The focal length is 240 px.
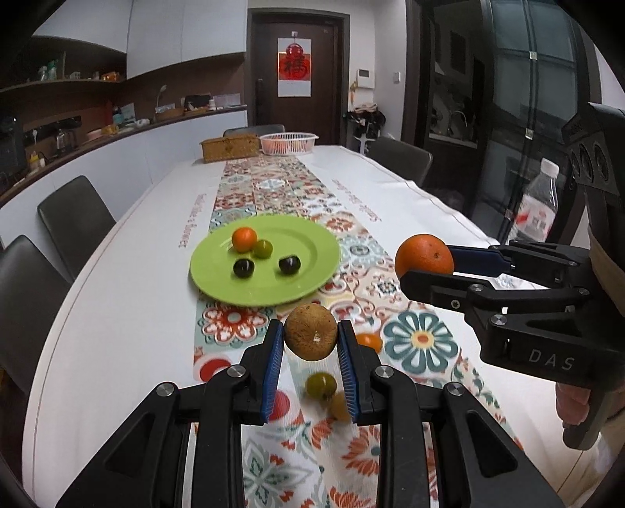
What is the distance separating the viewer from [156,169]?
1574 millimetres

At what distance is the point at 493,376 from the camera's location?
7.42 inches

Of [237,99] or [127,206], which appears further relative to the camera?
[237,99]

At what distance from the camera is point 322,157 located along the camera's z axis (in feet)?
2.997

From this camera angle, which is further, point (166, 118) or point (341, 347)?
point (166, 118)

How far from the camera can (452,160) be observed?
1.901 meters

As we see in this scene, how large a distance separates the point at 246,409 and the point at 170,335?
0.227 meters

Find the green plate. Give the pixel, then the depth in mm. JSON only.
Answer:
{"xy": [313, 285], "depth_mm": 283}

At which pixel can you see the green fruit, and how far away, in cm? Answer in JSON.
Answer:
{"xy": [320, 385], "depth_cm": 18.1}

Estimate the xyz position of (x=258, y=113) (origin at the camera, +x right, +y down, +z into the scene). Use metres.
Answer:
(-0.495, -1.468, 1.953)

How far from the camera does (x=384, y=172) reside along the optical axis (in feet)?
2.523

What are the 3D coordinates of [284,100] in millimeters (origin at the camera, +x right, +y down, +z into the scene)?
(-248, -1603, 1934)

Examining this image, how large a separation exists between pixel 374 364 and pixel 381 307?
203 mm

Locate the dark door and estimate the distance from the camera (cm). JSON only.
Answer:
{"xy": [327, 78], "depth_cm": 187.0}

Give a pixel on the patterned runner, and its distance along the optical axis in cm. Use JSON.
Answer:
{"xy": [274, 184], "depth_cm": 63.3}

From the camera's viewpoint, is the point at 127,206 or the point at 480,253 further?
the point at 127,206

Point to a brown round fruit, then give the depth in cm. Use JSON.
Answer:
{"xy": [311, 338], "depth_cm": 10.6}

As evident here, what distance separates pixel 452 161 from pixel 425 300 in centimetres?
247.0

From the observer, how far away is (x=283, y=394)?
194mm

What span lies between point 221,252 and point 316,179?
1.390ft

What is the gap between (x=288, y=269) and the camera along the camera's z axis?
1.017 ft

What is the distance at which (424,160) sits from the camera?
65.5cm
